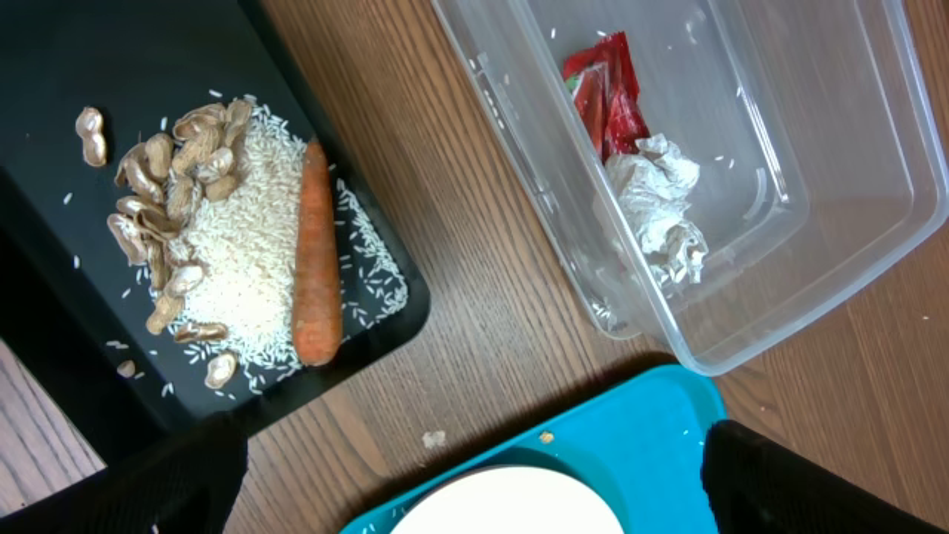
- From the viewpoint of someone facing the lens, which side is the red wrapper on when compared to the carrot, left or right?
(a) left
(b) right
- (a) left
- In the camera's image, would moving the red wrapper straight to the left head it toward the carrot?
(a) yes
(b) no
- (a) yes
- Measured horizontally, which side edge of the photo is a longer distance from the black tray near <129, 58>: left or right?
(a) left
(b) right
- (b) right
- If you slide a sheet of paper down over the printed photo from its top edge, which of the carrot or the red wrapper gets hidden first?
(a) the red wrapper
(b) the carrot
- (a) the red wrapper
